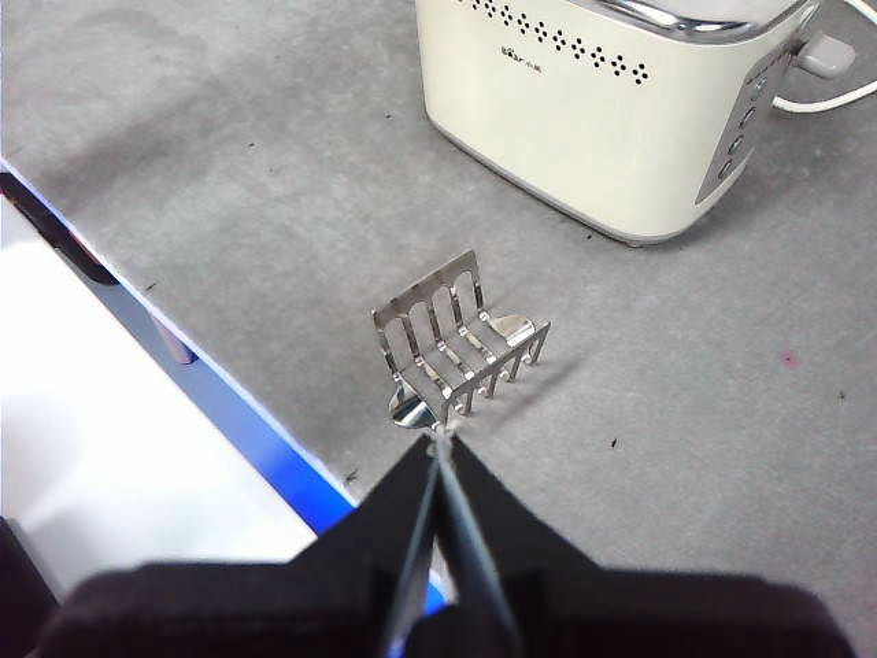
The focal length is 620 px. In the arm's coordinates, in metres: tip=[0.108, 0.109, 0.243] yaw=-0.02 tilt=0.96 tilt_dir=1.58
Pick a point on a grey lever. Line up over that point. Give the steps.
Grey lever: pixel (826, 58)
Where the gripper would land: (460, 624)
Offset right in the image ≈ 0.213 m
Offset up in the image ≈ 0.276 m
Image right, in the arm's axes = (cos(yaw), sin(yaw)) = (cos(-0.02), sin(-0.02)) = (1.000, -0.020)
Image up, in the arm's axes = (-sin(yaw), cos(yaw)) = (0.020, 1.000)
Move = offset right * image right + offset up * image up = 0.213 * (1.000, -0.020) + 0.276 * (0.020, 1.000) = (0.219, 0.272) m
Goal = tip + move = (0.108, 0.109) + (0.219, 0.272) = (0.327, 0.381) m
Length of the move = sqrt(0.219^2 + 0.272^2) = 0.349 m
Lined up before moving (within 0.02 m)? 0.349 >= 0.02, so no
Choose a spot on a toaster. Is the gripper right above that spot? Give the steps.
Toaster: pixel (622, 110)
Where the gripper would land: (460, 624)
Offset right in the image ≈ 0.097 m
Offset up in the image ≈ 0.257 m
Image right, in the arm's axes = (cos(yaw), sin(yaw)) = (cos(-0.02), sin(-0.02)) = (1.000, -0.020)
Image up, in the arm's axes = (-sin(yaw), cos(yaw)) = (0.020, 1.000)
Move = offset right * image right + offset up * image up = 0.097 * (1.000, -0.020) + 0.257 * (0.020, 1.000) = (0.102, 0.255) m
Goal = tip + move = (0.108, 0.109) + (0.102, 0.255) = (0.210, 0.364) m
Length of the move = sqrt(0.102^2 + 0.255^2) = 0.275 m
Lined up (within 0.02 m)? 0.275 >= 0.02, so no
